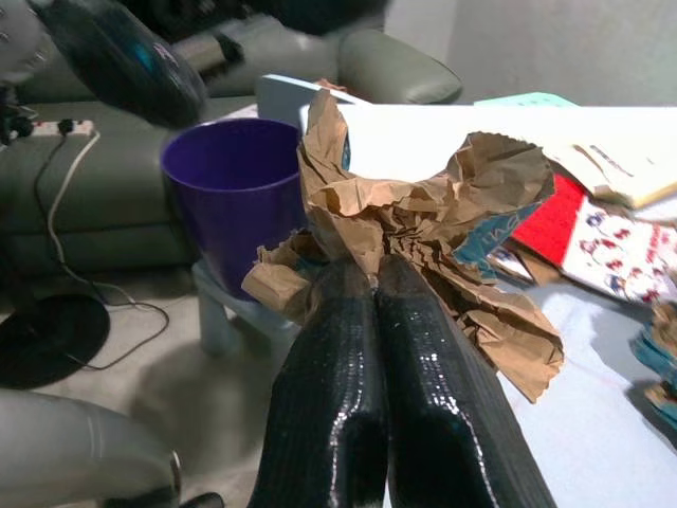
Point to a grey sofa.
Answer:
[132,175]

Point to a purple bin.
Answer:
(237, 201)

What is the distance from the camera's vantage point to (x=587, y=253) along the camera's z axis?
12.47 inches

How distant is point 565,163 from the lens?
0.417 metres

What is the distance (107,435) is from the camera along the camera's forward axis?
432 millimetres

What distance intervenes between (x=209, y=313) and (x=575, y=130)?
0.858 m

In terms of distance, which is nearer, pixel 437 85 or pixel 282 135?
pixel 282 135

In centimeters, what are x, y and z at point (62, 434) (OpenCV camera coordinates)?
(-24.2, 16.4, 38.0)

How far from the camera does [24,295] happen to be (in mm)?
966

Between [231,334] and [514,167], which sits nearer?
[514,167]

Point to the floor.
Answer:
(159, 365)

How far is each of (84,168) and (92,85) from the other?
39.23 inches

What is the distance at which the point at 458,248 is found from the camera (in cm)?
11.6

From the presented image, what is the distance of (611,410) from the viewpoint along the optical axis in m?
0.241

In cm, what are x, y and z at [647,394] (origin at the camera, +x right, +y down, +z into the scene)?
(17.4, 8.1, 23.9)

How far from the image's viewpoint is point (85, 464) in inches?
15.93

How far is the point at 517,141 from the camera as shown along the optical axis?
115mm

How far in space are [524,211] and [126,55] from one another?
10.9 cm

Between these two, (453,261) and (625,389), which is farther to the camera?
(625,389)

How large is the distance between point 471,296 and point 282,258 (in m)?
0.056
